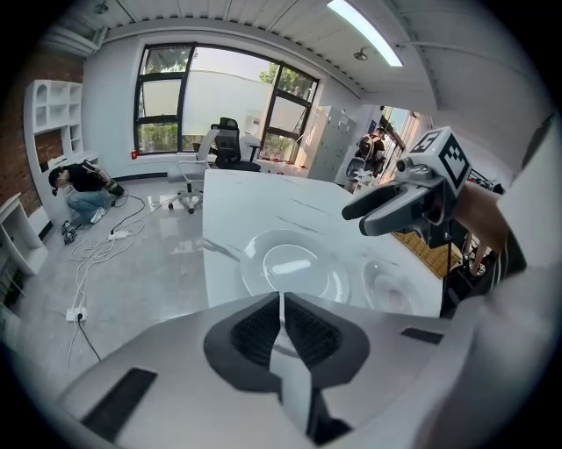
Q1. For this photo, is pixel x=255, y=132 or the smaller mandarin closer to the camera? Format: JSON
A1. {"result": null}

